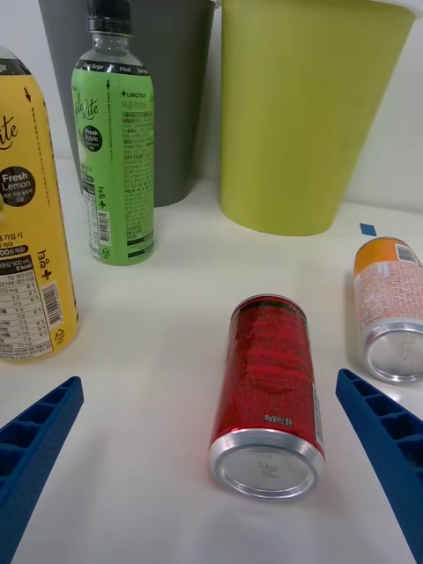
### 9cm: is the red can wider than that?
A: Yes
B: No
B

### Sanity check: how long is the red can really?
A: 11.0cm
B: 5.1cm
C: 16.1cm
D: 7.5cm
A

